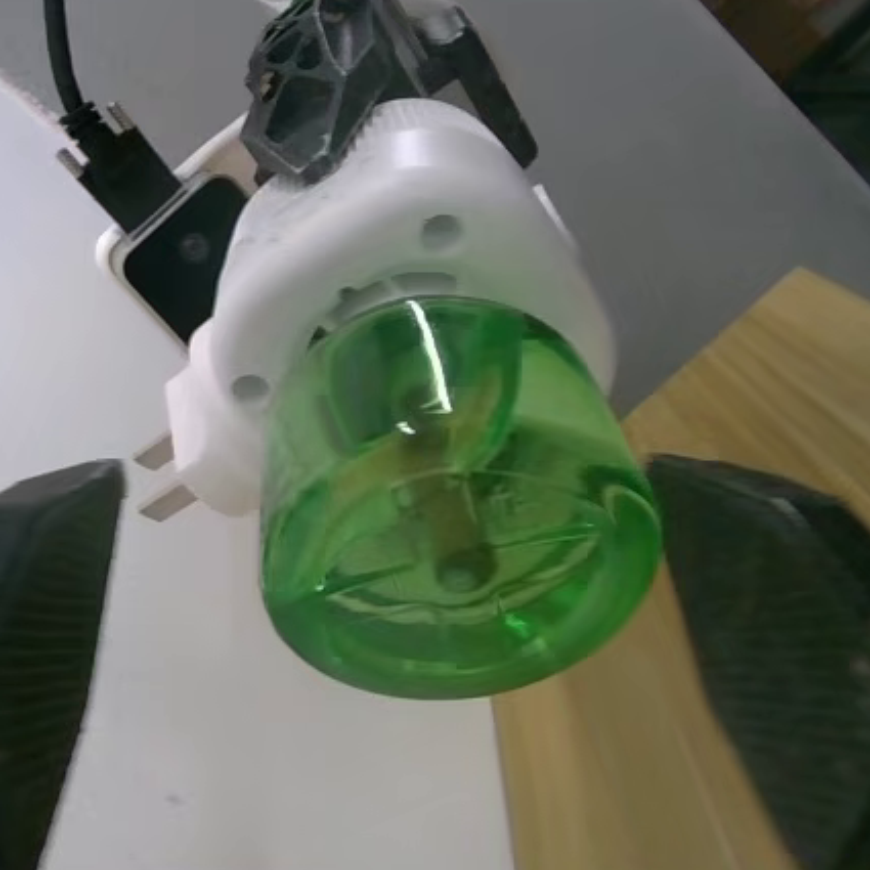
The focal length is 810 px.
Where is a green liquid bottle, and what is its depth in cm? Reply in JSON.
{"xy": [463, 539], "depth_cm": 9.5}
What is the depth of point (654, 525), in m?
0.093
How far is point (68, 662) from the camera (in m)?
0.080
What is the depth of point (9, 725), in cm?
6.8
